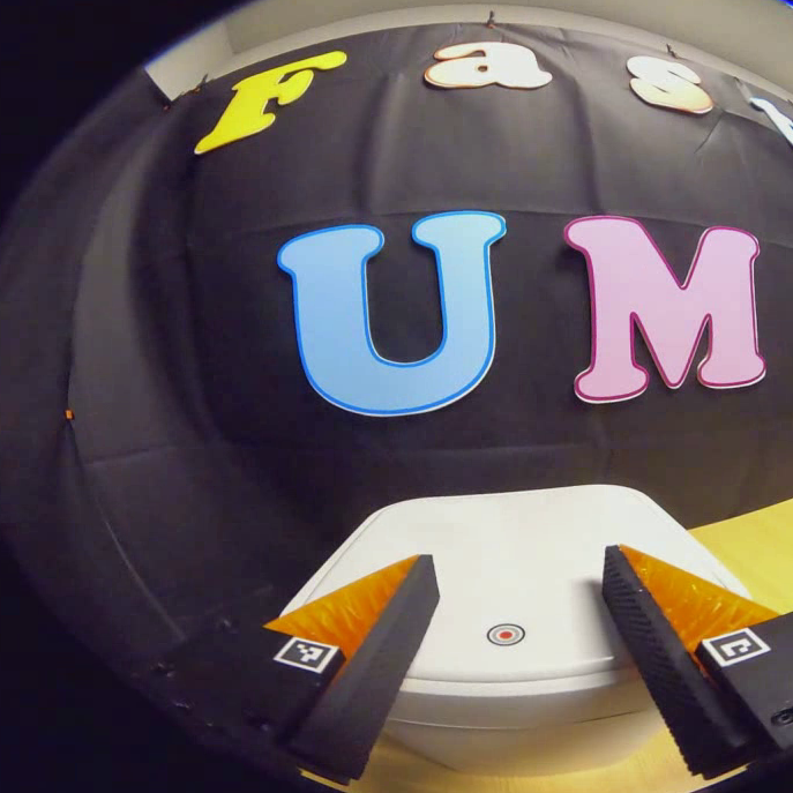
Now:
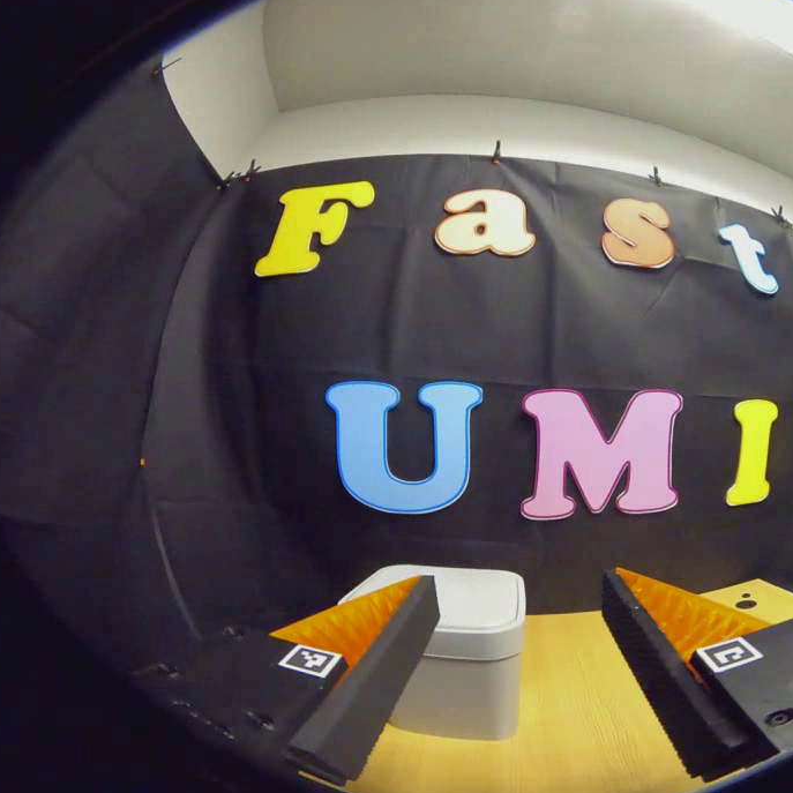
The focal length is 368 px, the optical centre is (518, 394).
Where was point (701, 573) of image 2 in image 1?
[787, 475]
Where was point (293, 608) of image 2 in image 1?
[279, 581]
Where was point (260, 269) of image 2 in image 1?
[201, 147]
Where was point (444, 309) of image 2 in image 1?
[442, 135]
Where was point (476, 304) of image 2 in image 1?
[483, 127]
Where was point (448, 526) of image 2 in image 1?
[470, 429]
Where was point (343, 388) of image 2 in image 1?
[302, 242]
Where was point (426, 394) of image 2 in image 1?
[423, 230]
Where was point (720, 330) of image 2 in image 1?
[776, 182]
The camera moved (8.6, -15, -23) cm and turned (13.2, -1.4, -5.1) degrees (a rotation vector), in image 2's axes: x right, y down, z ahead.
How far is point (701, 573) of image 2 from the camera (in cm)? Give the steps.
Match in image 1: (787, 475)
Lens distortion: too large to triangulate
Estimated depth ≈ 78.2 cm
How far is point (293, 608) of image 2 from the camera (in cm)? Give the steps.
Match in image 1: (279, 581)
Lens distortion: too large to triangulate
Estimated depth ≈ 66.0 cm
